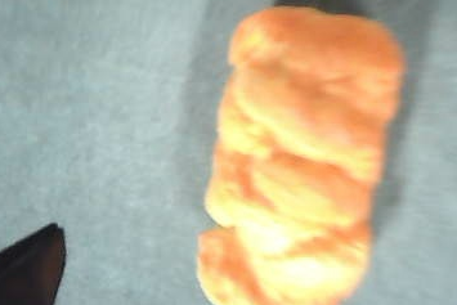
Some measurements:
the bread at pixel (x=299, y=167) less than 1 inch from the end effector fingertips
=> no
